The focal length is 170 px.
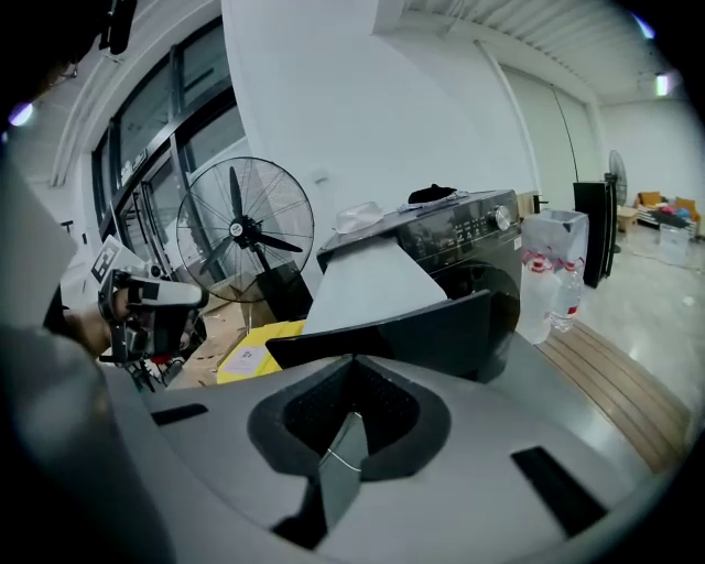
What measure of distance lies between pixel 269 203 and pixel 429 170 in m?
1.097

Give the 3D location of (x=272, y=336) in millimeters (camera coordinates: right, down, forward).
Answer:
(-359, 260, 693)

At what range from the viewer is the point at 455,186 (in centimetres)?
102.0

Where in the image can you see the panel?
(408, 327)

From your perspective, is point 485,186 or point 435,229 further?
point 485,186

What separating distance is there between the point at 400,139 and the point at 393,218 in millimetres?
872

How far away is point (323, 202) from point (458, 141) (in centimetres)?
112.3

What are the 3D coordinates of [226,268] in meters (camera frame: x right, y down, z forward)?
(-1.309, -0.116, 1.499)

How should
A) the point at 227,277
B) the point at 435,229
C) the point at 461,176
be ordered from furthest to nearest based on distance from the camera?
1. the point at 227,277
2. the point at 461,176
3. the point at 435,229

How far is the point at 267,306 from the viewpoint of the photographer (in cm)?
134.1

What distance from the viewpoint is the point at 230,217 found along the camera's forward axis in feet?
2.666

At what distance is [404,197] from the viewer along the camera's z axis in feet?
3.466

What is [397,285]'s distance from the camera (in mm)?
222

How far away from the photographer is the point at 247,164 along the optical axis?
2.341ft

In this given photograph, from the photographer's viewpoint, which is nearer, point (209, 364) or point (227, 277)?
point (209, 364)

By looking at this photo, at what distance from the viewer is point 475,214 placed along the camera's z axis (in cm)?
35.2

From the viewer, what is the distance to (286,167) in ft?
3.200

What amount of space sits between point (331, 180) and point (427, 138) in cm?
76.0
